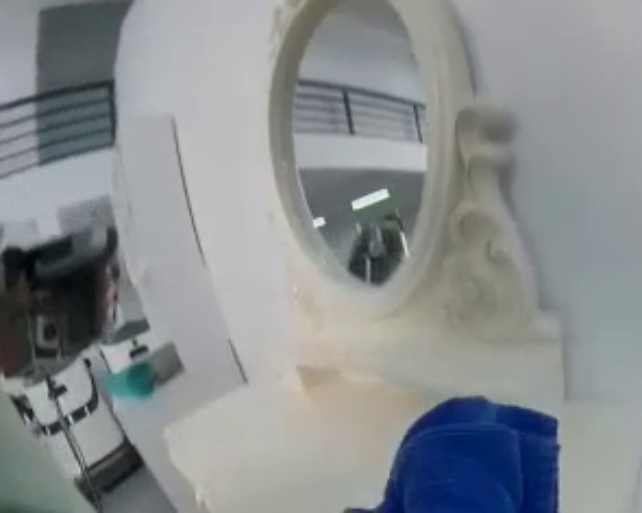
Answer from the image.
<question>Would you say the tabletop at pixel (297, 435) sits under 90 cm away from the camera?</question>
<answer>Yep.</answer>
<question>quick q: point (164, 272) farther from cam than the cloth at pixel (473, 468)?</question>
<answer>Yep.</answer>
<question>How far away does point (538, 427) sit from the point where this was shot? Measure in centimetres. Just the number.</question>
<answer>8.5</answer>
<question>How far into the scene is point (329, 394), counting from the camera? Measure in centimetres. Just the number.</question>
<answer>70.1</answer>
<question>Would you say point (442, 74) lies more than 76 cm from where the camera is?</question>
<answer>Nope.</answer>
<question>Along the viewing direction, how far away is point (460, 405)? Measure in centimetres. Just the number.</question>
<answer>9.7</answer>
